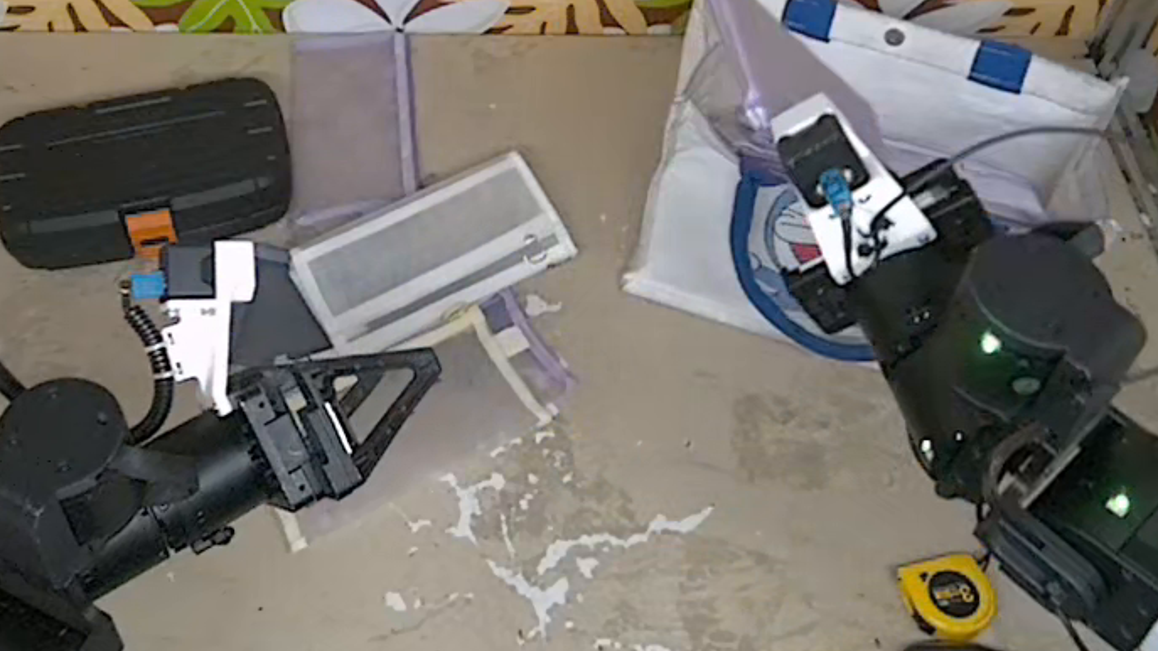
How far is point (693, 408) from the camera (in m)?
0.987
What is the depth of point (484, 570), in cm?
90.1
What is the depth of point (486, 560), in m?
0.906
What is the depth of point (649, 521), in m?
0.926
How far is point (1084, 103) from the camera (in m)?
0.894
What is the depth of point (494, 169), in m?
1.076
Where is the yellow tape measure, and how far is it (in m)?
(936, 606), 0.854 m
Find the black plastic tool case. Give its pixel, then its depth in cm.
(154, 172), 107.1 cm
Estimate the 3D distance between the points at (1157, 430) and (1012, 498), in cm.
54.6
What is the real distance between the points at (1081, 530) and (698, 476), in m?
0.453
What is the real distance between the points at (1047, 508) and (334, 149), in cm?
74.1
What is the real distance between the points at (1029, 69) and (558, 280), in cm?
40.3
